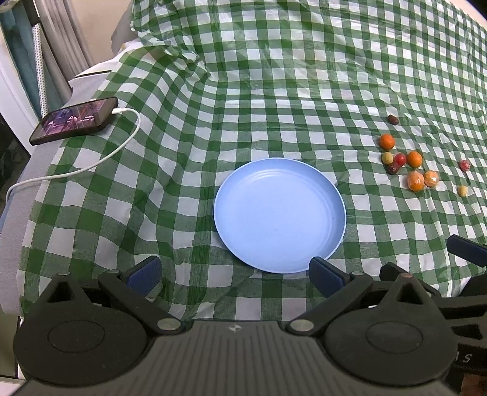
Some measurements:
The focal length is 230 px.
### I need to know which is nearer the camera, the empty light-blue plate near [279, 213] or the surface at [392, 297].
The surface at [392, 297] is in front.

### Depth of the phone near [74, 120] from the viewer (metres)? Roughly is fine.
Depth: 0.26 metres.

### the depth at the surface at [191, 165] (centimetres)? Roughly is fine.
I'd say 40 centimetres.

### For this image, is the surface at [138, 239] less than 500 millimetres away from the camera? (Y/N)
Y

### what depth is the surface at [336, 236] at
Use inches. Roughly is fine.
Depth: 12 inches.

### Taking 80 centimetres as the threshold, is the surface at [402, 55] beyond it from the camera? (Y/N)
N

